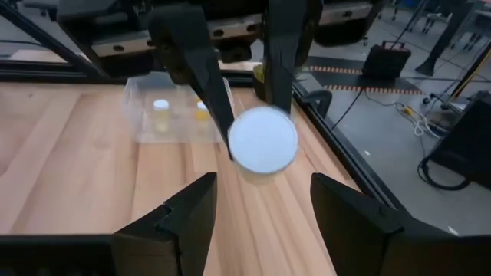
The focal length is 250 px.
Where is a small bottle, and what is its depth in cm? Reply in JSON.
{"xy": [161, 116], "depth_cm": 44.2}
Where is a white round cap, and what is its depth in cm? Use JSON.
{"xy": [263, 136], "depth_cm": 10.0}
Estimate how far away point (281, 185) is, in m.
0.441
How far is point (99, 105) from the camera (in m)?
0.539
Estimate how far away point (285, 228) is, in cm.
37.4
